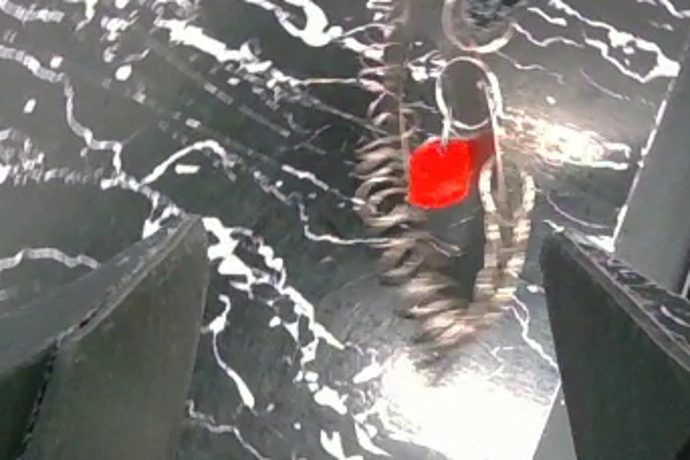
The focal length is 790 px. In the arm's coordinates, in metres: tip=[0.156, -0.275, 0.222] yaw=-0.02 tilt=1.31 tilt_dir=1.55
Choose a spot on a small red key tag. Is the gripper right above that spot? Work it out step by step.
Small red key tag: pixel (442, 168)
Spot straight below the gripper: (381, 400)
Offset right in the image ≈ 0.029 m
Offset up in the image ≈ 0.108 m
Image right, in the arm's axes = (cos(yaw), sin(yaw)) = (cos(-0.02), sin(-0.02)) = (1.000, -0.020)
Image up, in the arm's axes = (-sin(yaw), cos(yaw)) = (0.020, 1.000)
Move = offset right × image right + offset up × image up = 0.029 × (1.000, -0.020) + 0.108 × (0.020, 1.000) = (0.031, 0.107) m
New position = tip + move = (0.156, -0.275) + (0.031, 0.107) = (0.187, -0.168) m
Distance to move = √(0.031² + 0.107²) = 0.111 m
Lined up (within 0.02 m)? 0.111 ≥ 0.02, so no
